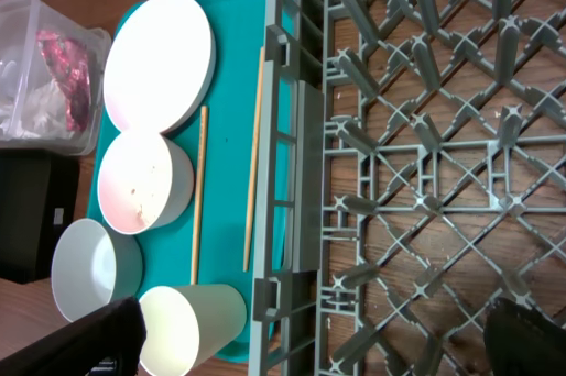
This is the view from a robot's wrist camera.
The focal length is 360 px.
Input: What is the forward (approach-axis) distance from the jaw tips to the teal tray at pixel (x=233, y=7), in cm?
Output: Roughly 39.6 cm.
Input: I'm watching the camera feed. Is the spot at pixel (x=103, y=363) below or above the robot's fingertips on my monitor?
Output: Below.
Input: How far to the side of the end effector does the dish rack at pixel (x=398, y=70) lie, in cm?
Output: Right: 7.3 cm.
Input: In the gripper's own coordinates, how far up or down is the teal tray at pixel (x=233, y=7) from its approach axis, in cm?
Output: Up: 8.9 cm.
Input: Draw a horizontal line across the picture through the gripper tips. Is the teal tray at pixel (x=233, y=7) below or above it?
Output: Above.
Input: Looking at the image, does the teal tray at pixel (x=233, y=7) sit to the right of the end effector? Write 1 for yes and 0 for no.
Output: 0
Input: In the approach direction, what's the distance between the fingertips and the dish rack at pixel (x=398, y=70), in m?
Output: Roughly 0.253 m.
